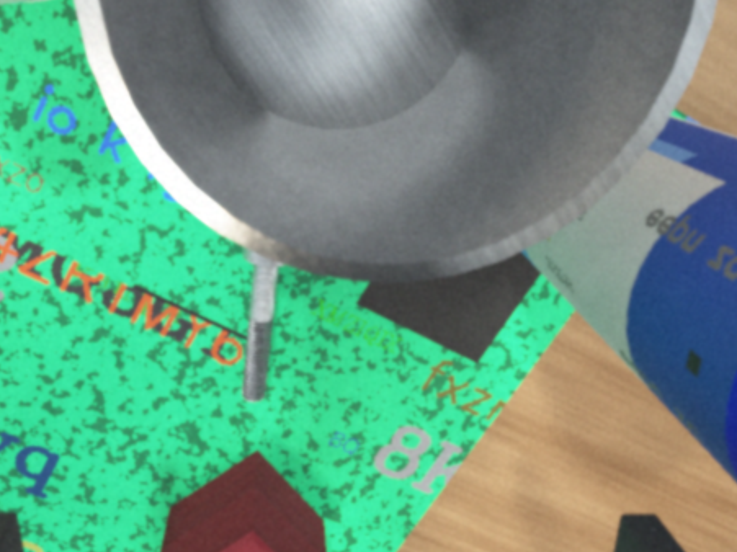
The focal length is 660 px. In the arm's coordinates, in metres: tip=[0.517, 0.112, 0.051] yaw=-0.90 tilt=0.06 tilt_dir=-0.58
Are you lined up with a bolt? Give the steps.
Bolt: pixel (259, 325)
Spot straight below the gripper: (301, 291)
Offset right in the picture ≈ -0.014 m
Offset up in the picture ≈ -0.007 m
Picture right, in the arm's axes = (cos(yaw), sin(yaw)) = (cos(-0.90), sin(-0.90)) = (0.622, -0.783)
Picture up, in the arm's axes = (-sin(yaw), cos(yaw)) = (0.783, 0.622)
Move = offset right × picture right + offset up × picture up = -0.014 × (0.622, -0.783) + (-0.007) × (0.783, 0.622) = (-0.014, 0.007) m
Target = tip + move = (0.517, 0.112) + (-0.014, 0.007) = (0.503, 0.119) m
Distance to move = √((-0.014)² + 0.007²) = 0.016 m
Lined up (within 0.02 m)? 0.016 < 0.02, so yes
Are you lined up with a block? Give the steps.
Block: pixel (244, 546)
Spot straight below the gripper: (301, 291)
Offset right in the picture ≈ -0.019 m
Offset up in the picture ≈ -0.064 m
Picture right, in the arm's axes = (cos(yaw), sin(yaw)) = (cos(-0.90), sin(-0.90)) = (0.622, -0.783)
Picture up, in the arm's axes = (-sin(yaw), cos(yaw)) = (0.783, 0.622)
Move = offset right × picture right + offset up × picture up = -0.019 × (0.622, -0.783) + (-0.064) × (0.783, 0.622) = (-0.062, -0.025) m
Target = tip + move = (0.517, 0.112) + (-0.062, -0.025) = (0.455, 0.087) m
Distance to move = √((-0.062)² + (-0.025)²) = 0.067 m
Lined up (within 0.02 m)? 0.067 ≥ 0.02, so no
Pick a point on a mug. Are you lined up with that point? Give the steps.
Mug: pixel (396, 25)
Spot straight below the gripper: (301, 291)
Offset right in the picture ≈ 0.027 m
Offset up in the picture ≈ 0.084 m
Picture right, in the arm's axes = (cos(yaw), sin(yaw)) = (cos(-0.90), sin(-0.90)) = (0.622, -0.783)
Picture up, in the arm's axes = (-sin(yaw), cos(yaw)) = (0.783, 0.622)
Move = offset right × picture right + offset up × picture up = 0.027 × (0.622, -0.783) + 0.084 × (0.783, 0.622) = (0.083, 0.031) m
Target = tip + move = (0.517, 0.112) + (0.083, 0.031) = (0.600, 0.143) m
Distance to move = √(0.083² + 0.031²) = 0.089 m
Lined up (within 0.02 m)? 0.089 ≥ 0.02, so no
